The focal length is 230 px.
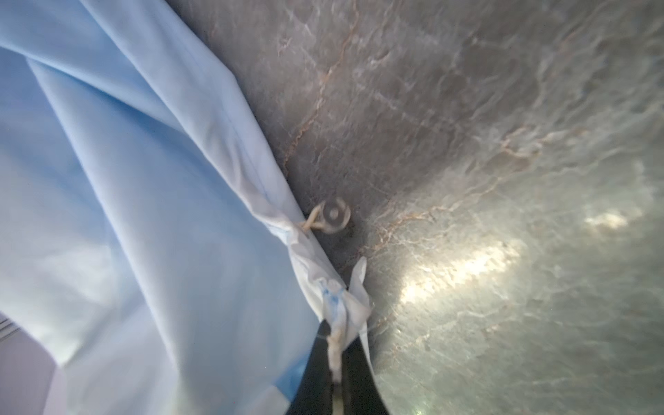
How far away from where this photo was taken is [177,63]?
0.328 ft

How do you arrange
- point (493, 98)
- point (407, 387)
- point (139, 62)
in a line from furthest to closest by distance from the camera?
1. point (407, 387)
2. point (139, 62)
3. point (493, 98)

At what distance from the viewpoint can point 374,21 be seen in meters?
0.077

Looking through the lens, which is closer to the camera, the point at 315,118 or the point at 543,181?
the point at 543,181

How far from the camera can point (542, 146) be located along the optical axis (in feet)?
0.232

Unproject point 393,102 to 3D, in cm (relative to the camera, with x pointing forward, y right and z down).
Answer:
(8.5, 2.1, -3.4)

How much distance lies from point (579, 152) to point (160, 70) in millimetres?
151

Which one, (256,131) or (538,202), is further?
(256,131)

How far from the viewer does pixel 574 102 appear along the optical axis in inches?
2.50

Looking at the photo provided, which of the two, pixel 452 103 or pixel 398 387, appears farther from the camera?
pixel 398 387

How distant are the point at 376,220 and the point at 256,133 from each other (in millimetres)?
71

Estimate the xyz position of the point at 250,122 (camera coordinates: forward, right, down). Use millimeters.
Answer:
(112, -41, -35)

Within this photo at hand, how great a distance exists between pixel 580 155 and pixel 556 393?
4.28 inches

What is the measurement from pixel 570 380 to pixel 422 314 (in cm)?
6.3

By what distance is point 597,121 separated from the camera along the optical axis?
63 millimetres

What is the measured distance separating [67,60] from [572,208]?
0.192 m

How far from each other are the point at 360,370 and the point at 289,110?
3.85 inches

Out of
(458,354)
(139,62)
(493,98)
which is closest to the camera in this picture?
(493,98)

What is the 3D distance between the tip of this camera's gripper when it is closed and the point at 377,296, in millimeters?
49

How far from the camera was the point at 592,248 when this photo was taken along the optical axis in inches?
3.00

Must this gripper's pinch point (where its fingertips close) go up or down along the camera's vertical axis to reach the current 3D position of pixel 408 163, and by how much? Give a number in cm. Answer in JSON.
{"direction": "up", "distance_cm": 6.4}

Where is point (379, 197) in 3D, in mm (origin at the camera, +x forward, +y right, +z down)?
(105, 20, -1)

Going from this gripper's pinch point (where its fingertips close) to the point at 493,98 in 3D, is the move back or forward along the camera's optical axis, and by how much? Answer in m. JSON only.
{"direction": "back", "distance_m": 0.023}

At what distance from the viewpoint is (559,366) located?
10.1 centimetres

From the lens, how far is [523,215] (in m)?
0.081

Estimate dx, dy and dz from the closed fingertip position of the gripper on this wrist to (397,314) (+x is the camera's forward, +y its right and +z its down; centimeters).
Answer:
(4.0, 3.7, 1.2)

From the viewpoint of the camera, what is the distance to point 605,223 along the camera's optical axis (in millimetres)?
72
